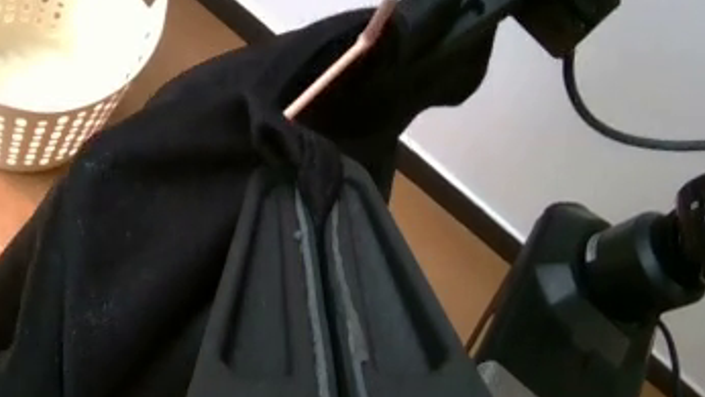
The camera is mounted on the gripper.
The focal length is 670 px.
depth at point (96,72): 4.3 ft
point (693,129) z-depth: 4.6 ft
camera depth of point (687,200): 1.8 ft
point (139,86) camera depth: 4.7 ft
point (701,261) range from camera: 1.8 ft
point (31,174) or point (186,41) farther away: point (186,41)
